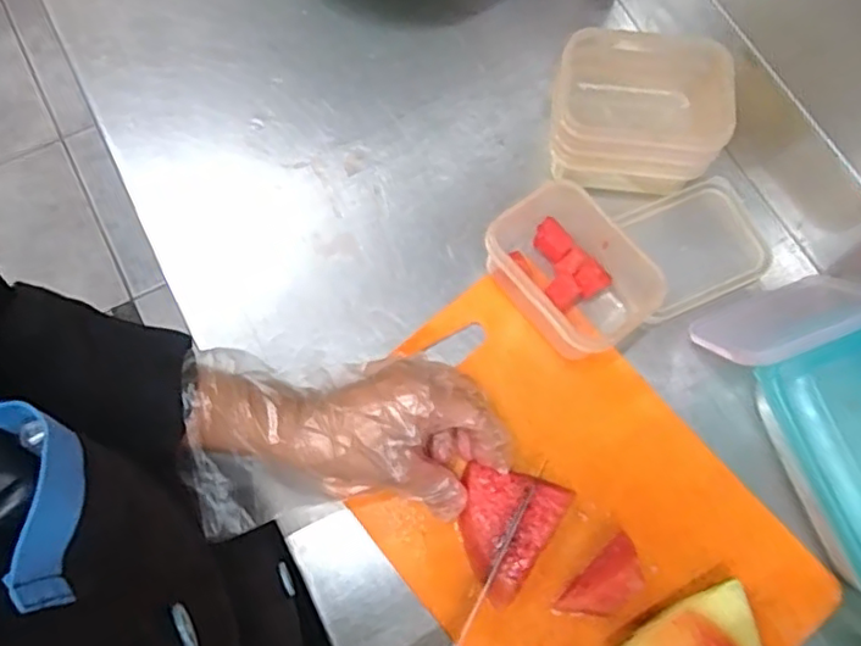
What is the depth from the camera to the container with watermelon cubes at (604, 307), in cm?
47.5
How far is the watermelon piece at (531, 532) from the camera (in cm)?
43.1
